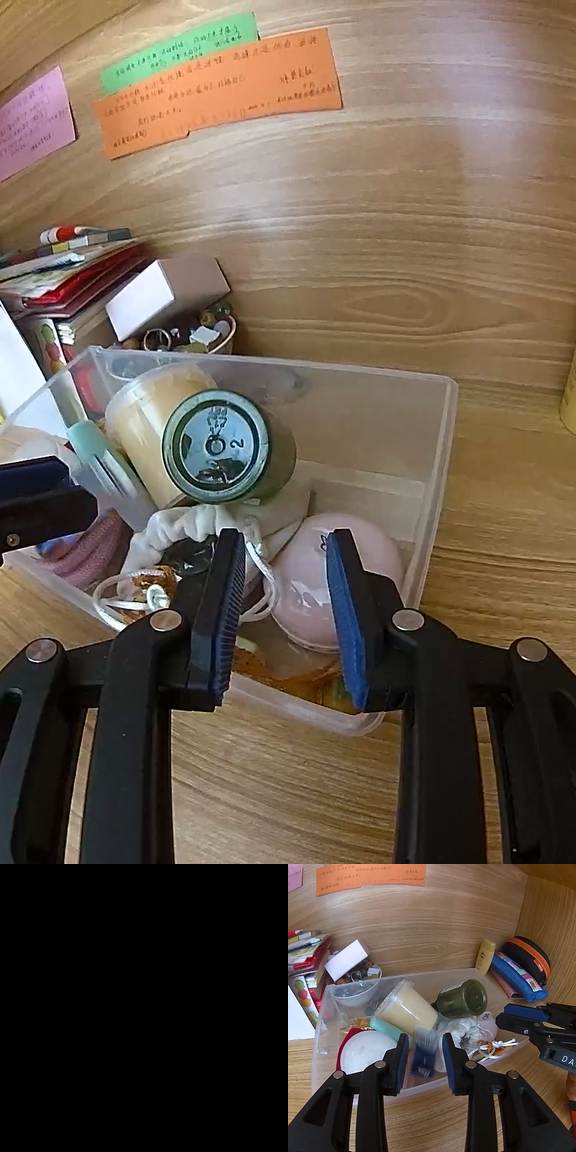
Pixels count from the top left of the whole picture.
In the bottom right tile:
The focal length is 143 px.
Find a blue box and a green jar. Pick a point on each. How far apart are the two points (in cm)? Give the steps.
Blue box: pixel (423, 1056), depth ≈ 15.7 cm
Green jar: pixel (463, 1000), depth ≈ 14.4 cm
Offset across the image ≈ 7.6 cm
Depth offset = 15.7 − 14.4 = 1.3 cm
Total distance = √(offset across the image² + depth offset²) = √(7.6² + 1.3²) = 7.7 cm
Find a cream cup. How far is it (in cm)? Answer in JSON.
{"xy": [407, 1009], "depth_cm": 16.3}
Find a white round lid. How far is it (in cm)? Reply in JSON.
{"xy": [368, 1051], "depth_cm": 11.7}
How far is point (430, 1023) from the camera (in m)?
0.176
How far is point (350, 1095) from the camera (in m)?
0.061
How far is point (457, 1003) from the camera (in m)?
0.151
